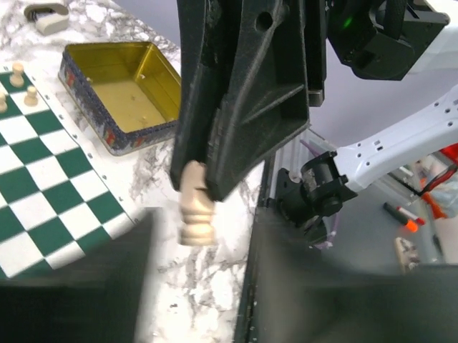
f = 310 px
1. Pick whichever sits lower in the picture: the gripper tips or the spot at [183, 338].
the spot at [183, 338]
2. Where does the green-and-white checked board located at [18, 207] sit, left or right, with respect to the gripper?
left
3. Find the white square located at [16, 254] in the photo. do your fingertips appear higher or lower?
higher
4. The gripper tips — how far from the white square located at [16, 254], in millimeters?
283 millimeters
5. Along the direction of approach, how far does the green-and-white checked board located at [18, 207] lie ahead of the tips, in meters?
0.118 meters
